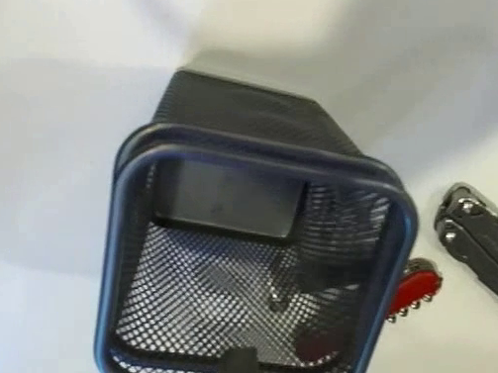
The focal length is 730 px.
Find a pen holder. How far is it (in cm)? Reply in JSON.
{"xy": [265, 220], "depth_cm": 36.7}
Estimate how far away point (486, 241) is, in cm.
38.3
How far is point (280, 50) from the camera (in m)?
0.327
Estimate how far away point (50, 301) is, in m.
0.377
